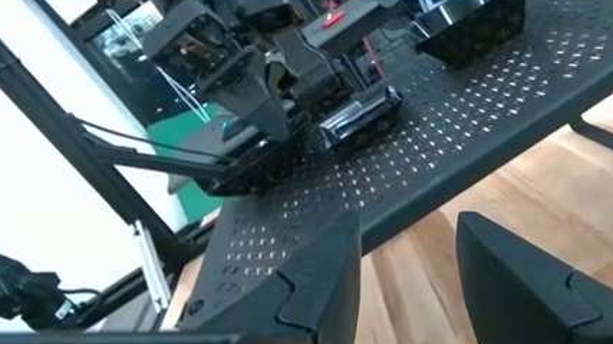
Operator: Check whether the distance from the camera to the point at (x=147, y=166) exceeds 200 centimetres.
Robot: No
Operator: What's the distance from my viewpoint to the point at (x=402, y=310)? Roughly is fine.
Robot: 39 centimetres
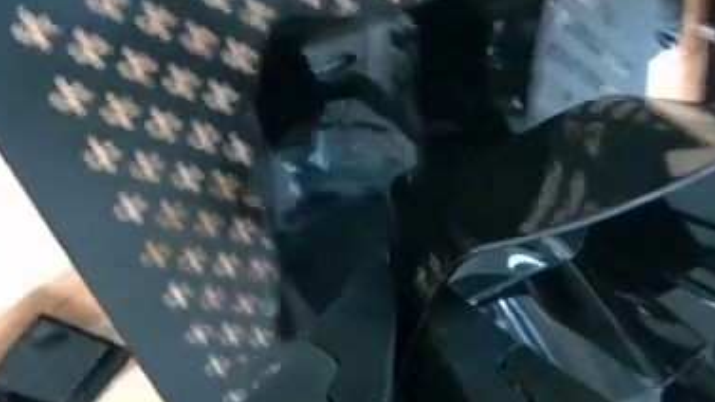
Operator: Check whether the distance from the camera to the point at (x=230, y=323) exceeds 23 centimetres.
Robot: No
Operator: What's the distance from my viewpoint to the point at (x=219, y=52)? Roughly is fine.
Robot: 15 centimetres
